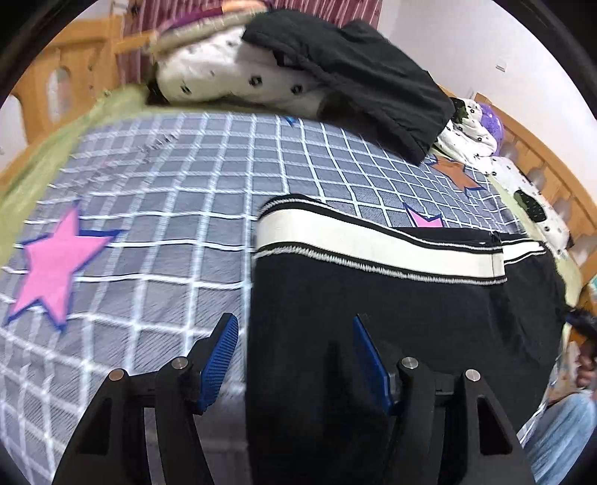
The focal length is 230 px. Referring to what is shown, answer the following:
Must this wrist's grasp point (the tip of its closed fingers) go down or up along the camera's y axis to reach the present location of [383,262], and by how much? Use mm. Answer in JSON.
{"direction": "up", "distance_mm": 32}

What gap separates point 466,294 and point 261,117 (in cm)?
39.7

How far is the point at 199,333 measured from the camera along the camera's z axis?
0.140 m

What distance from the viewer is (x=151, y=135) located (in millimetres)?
279

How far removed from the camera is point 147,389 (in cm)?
6.0

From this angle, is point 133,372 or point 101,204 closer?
point 133,372

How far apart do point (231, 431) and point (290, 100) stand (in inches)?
21.73

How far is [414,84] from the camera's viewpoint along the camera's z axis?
34.3 cm

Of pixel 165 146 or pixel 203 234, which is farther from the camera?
pixel 165 146

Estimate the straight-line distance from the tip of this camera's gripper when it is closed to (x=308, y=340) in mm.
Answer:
16

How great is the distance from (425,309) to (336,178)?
206 mm

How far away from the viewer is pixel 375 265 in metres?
0.169

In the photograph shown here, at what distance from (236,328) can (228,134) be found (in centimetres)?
31.7

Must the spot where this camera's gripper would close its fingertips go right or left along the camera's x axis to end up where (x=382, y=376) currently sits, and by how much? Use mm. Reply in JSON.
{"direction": "right", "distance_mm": 31}

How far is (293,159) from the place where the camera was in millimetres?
307

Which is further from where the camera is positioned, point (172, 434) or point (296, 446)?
point (296, 446)

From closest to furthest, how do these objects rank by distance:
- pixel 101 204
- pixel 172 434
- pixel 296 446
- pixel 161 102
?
pixel 172 434, pixel 296 446, pixel 101 204, pixel 161 102

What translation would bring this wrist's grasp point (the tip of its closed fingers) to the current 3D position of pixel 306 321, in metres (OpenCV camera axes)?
(0.007, 0.003, 0.005)

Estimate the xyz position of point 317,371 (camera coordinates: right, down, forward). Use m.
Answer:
(0.013, 0.065, 0.121)

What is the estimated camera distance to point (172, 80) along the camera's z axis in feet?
1.127

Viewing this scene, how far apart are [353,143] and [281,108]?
0.661 feet

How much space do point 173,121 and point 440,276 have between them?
436 millimetres

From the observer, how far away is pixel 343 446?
0.094 meters

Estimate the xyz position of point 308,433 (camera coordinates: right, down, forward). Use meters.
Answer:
(0.007, 0.094, 0.098)

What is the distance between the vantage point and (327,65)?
1.019 feet

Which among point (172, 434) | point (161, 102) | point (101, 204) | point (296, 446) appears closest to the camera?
point (172, 434)

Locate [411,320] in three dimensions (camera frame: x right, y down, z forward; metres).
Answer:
(0.089, 0.047, 0.156)
